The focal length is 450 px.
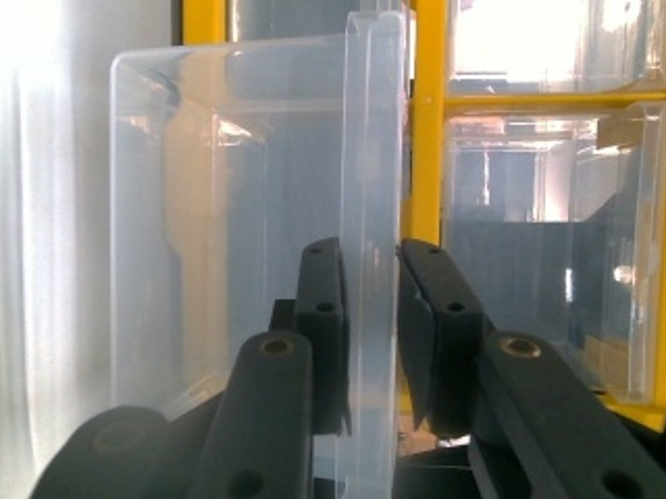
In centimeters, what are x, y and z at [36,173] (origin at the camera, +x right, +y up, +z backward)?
(-8.7, 2.2, -13.1)

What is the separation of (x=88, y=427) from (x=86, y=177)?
0.371 feet

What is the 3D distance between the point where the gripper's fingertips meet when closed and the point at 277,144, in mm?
80

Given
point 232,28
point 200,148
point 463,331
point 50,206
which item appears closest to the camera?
point 463,331

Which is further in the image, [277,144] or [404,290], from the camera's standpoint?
[277,144]

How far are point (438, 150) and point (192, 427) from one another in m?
0.151

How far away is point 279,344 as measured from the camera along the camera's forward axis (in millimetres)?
71

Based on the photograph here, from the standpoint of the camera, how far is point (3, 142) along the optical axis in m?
0.120

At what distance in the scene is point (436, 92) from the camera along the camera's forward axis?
0.593 ft

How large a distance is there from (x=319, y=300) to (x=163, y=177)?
10.6cm

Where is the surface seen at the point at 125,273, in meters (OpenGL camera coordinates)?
(-0.069, -0.008, -0.149)

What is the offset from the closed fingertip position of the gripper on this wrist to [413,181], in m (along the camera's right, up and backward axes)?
(0.025, 0.034, -0.072)

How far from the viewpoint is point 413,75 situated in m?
0.185

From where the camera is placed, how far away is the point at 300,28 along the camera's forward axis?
8.02 inches

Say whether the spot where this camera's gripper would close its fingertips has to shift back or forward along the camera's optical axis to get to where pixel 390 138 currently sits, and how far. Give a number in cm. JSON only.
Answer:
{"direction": "back", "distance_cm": 2.6}

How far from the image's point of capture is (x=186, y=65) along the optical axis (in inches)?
4.98

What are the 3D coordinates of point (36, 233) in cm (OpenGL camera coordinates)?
(-8.7, 0.5, -13.1)

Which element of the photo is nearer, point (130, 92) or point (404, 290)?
point (404, 290)

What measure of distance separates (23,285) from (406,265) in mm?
109

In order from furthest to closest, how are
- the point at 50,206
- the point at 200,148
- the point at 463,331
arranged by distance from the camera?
1. the point at 200,148
2. the point at 50,206
3. the point at 463,331

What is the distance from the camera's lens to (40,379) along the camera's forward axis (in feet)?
0.436

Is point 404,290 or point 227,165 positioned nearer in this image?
point 404,290

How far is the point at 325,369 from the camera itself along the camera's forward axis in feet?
0.248

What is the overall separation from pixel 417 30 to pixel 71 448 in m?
0.182

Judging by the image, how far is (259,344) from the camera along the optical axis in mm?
70

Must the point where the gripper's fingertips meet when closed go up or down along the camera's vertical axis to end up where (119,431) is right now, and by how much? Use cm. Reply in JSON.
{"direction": "down", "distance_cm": 1.6}

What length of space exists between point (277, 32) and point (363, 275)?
158 mm
